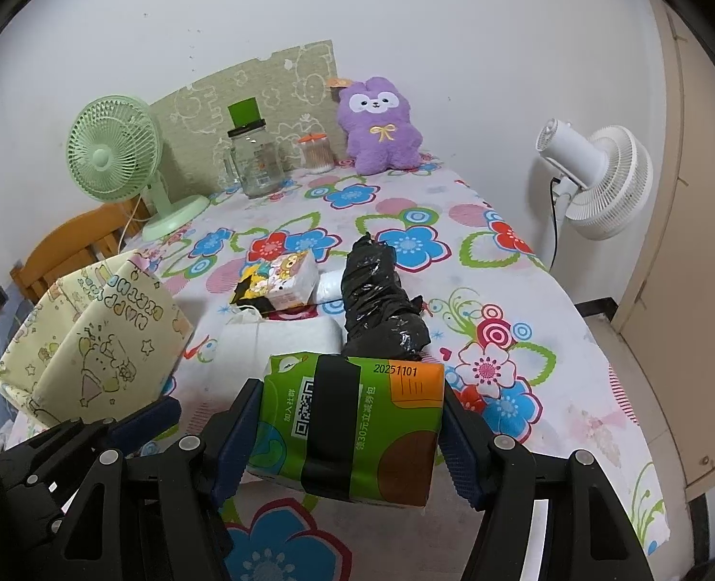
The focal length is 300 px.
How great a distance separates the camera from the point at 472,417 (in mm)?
85

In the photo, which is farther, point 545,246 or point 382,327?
point 545,246

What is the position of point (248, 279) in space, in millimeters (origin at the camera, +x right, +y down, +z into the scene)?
(-96, -11, 248)

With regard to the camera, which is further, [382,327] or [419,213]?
[419,213]

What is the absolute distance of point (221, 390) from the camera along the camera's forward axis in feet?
0.543

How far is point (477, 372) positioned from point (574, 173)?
0.559 metres

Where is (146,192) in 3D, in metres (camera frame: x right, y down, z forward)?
(-0.540, -0.264, 0.590)

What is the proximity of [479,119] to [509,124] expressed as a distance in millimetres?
80

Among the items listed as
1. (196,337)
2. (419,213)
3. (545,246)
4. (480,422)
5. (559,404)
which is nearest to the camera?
(480,422)

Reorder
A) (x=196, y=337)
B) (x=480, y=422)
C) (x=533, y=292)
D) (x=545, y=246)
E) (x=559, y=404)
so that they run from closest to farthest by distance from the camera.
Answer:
(x=480, y=422) → (x=559, y=404) → (x=533, y=292) → (x=196, y=337) → (x=545, y=246)

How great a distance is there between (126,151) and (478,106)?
2.304 ft

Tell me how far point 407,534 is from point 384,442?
73mm

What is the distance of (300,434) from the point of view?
93 millimetres

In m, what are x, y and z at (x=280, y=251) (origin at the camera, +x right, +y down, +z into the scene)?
(-0.087, -0.044, 0.325)

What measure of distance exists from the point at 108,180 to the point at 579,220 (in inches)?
35.97

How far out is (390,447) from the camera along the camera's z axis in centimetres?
8.4

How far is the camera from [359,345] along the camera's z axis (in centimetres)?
16.8

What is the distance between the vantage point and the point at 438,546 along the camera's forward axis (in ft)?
0.317

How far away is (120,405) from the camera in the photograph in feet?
0.475

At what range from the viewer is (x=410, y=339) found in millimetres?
159

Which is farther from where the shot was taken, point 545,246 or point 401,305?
point 545,246

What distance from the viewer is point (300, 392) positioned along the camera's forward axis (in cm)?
10.2

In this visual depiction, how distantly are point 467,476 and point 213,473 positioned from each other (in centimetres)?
7.0
